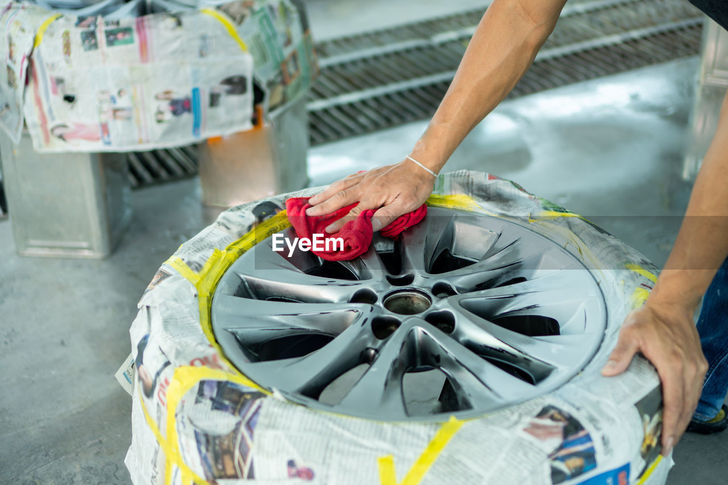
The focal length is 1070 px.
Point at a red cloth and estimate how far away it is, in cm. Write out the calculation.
Location: (350, 229)
Edge pixels: (291, 223), (424, 218)
Apparent size = √((424 − 291)² + (223 − 218)²) = 133 px
Physical size ≈ 17.0 cm
Depth = focal length × physical size ÷ apparent size = 1070 × 17.0 ÷ 133 = 136.8 cm
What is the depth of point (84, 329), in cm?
180.3
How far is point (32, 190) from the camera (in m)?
1.956
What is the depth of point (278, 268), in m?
1.336
